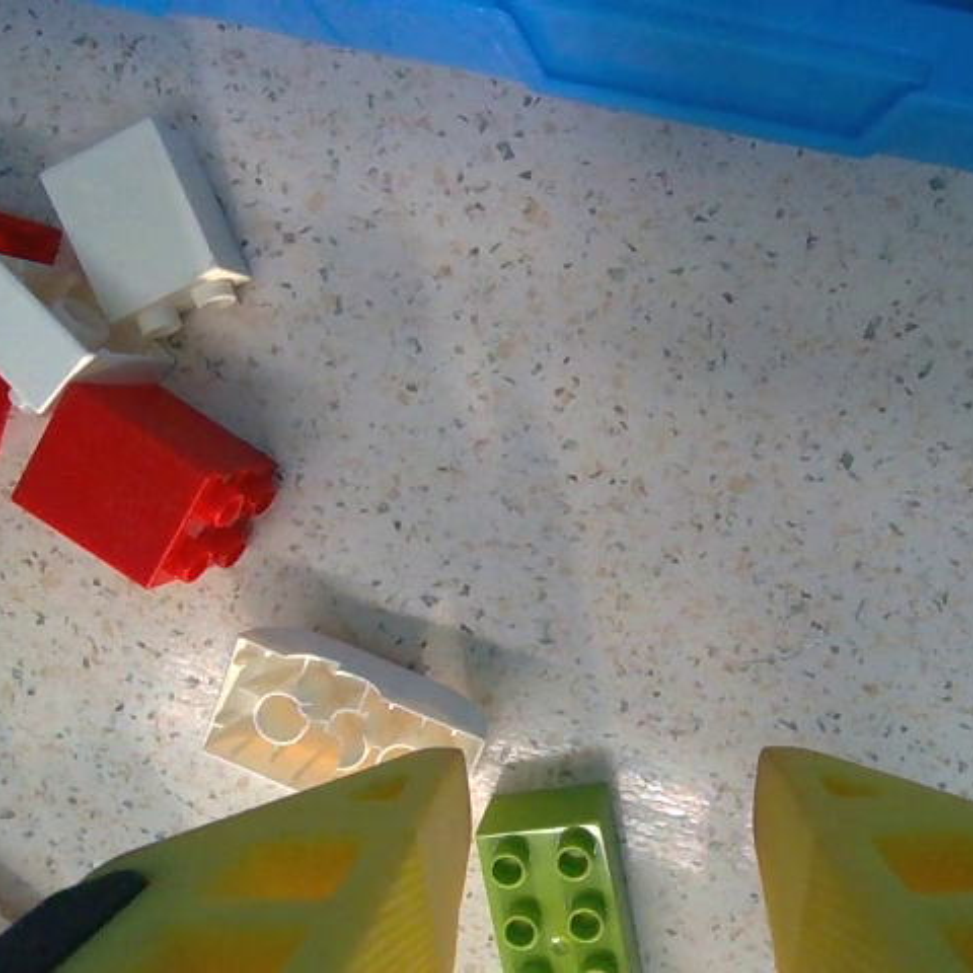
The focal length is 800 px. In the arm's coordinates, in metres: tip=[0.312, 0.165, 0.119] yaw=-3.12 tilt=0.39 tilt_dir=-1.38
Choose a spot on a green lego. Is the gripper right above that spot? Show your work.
Green lego: at (548, 842)
Going straight down, the gripper lands at: (638, 600)
Gap right in the picture ≈ -0.021 m
Gap up in the picture ≈ -0.056 m
Picture right, in the arm's axes = (cos(yaw), sin(yaw)) = (cos(-3.12), sin(-3.12)) = (-1.000, -0.022)
Picture up, in the arm's axes = (-sin(yaw), cos(yaw)) = (0.022, -1.000)
Move = gap right * picture right + gap up * picture up = -0.021 * (-1.000, -0.022) + (-0.056) * (0.022, -1.000) = (0.020, 0.056) m
Goal = tip + move = (0.312, 0.165) + (0.020, 0.056) = (0.332, 0.221) m
Length of the move = sqrt(0.020^2 + 0.056^2) = 0.059 m
Lined up (within 0.02 m)? 0.059 >= 0.02, so no
